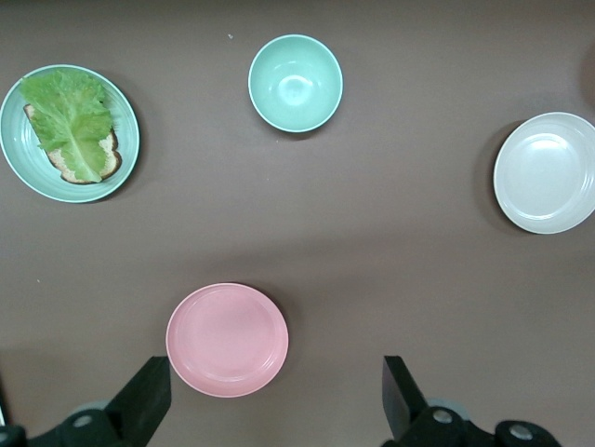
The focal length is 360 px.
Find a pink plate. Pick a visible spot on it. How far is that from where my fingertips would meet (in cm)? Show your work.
Where the fingertips would meet: at (277, 363), depth ≈ 16.4 cm
Pink plate: at (226, 339), depth ≈ 60.7 cm
Ahead = object depth - fingertip depth = 60.7 - 16.4 = 44.3 cm
Right of the fingertips ≈ -11.5 cm
Down from the fingertips ≈ 12.6 cm
Straight-line distance = √(ahead² + right² + down²) = √(44.3² + (-11.5)² + 12.6²) = 47.5 cm
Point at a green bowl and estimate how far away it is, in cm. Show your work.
Pixel: (294, 76)
Edge pixels: (295, 34), (295, 131)
Size in pixels = 131 - 34 = 97 px
Real size ≈ 13.3 cm
Distance = focal length × real size / size in pixels = 360 × 13.3 / 97 = 49.4 cm
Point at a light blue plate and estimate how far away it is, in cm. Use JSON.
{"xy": [28, 160], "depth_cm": 53.5}
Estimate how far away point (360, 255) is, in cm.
60.2
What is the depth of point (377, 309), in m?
0.616
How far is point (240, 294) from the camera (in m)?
0.595
